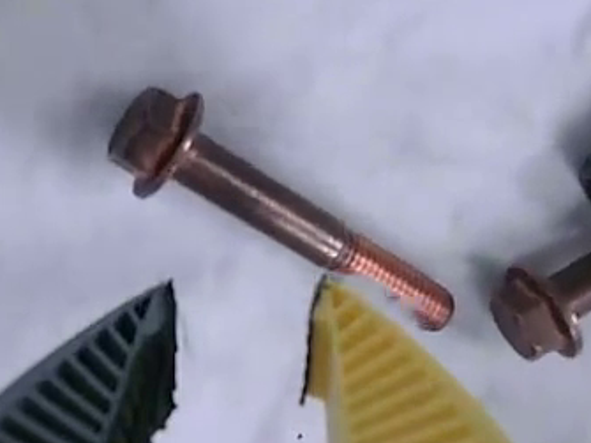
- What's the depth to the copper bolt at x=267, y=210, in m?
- 0.146 m
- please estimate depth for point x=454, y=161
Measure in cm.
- 16.0 cm
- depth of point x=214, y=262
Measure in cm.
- 15.5 cm
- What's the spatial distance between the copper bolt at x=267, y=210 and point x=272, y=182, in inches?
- 0.2 in
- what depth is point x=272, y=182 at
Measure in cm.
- 14.9 cm
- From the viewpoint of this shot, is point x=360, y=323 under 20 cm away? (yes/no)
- yes
